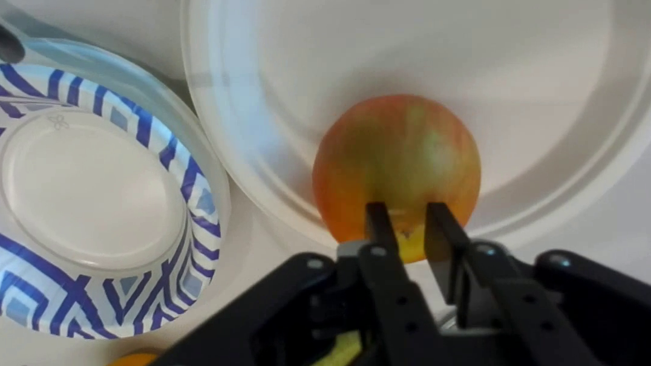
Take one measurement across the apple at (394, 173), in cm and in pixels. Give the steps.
True span ≈ 7.0 cm
Edges: (318, 150), (477, 199)
Span in pixels = √((477 - 318)² + (199 - 150)²) = 166 px
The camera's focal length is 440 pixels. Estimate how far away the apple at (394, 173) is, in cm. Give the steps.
Depth = focal length · true span / span in pixels = 440 · 7.0 / 166 = 18.6 cm
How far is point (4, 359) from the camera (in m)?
0.31
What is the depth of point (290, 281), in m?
0.11
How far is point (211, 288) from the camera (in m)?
0.28
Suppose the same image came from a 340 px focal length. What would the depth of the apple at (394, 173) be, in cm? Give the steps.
Depth = focal length · true span / span in pixels = 340 · 7.0 / 166 = 14.3 cm
